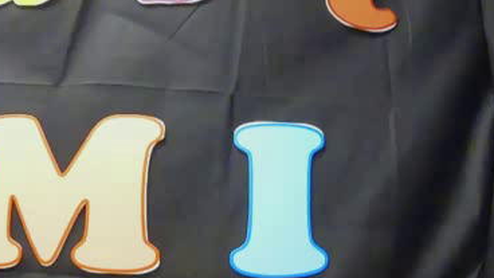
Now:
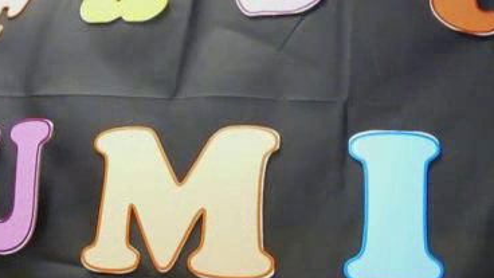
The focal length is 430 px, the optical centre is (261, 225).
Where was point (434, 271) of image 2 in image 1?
[319, 260]
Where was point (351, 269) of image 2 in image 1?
[236, 259]
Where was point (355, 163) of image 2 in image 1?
[239, 154]
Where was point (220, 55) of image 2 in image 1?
[109, 42]
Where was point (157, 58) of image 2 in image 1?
[45, 44]
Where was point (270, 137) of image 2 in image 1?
[155, 127]
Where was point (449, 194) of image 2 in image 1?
[332, 184]
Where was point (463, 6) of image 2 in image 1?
[359, 2]
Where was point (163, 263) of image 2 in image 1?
[45, 257]
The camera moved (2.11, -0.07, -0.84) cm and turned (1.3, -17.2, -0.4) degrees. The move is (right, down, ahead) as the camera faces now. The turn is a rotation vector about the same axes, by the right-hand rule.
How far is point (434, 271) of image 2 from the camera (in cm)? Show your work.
Same point in image 1: (319, 260)
Lens distortion: too large to triangulate
Estimated depth ~ 71.0 cm
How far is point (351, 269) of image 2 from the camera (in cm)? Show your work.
Same point in image 1: (236, 259)
Lens distortion: too large to triangulate
Estimated depth ~ 72.7 cm
